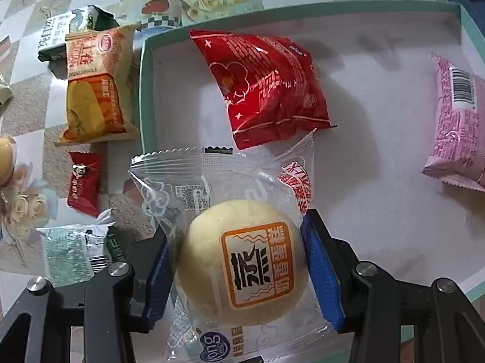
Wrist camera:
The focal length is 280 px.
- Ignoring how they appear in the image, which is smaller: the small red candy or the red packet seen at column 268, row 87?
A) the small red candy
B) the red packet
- A)
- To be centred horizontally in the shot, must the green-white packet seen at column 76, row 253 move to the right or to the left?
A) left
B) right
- B)
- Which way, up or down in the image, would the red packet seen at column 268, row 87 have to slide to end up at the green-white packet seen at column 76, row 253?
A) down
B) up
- A)
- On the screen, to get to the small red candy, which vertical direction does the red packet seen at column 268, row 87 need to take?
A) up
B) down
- B)
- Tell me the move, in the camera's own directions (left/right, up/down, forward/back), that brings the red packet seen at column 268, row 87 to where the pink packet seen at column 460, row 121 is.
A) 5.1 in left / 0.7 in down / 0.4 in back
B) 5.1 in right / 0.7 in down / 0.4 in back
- B)
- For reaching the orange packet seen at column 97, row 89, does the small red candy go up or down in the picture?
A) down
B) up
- B)
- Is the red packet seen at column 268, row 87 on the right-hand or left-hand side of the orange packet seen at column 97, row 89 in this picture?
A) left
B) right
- B)
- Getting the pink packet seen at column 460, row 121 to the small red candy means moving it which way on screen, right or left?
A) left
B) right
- A)
